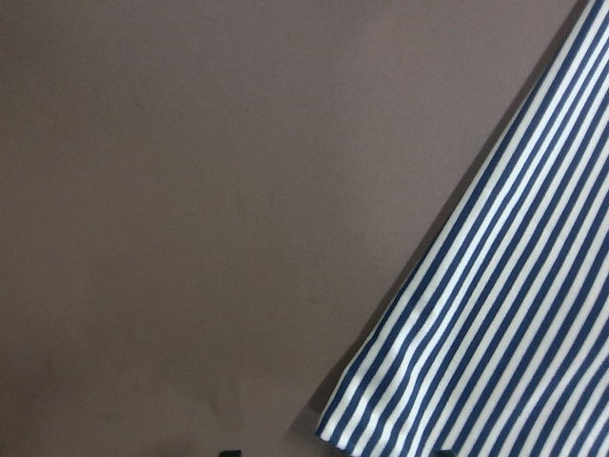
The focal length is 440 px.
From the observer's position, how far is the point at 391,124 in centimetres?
18.6

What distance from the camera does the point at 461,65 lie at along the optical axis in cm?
18.7

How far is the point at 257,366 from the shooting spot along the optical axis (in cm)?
17.8

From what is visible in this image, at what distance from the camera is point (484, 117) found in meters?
0.185

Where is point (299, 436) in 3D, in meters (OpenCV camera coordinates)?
(-0.002, 0.082, 0.176)

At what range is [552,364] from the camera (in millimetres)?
174

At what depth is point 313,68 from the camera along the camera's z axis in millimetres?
188

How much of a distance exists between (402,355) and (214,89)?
0.135 metres

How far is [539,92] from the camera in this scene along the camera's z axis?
0.185 metres

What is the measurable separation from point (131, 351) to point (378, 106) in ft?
0.471

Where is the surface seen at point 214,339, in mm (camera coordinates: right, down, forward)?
(-37, 44, 179)

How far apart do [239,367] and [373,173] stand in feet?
0.315

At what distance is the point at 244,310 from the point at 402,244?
0.070 m

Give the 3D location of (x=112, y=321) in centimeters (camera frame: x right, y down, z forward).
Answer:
(-7.8, 3.7, 18.1)

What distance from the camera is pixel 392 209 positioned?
0.183m

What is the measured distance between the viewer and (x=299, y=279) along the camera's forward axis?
0.594 feet

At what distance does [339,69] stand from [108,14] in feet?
0.340

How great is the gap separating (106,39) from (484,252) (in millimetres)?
184
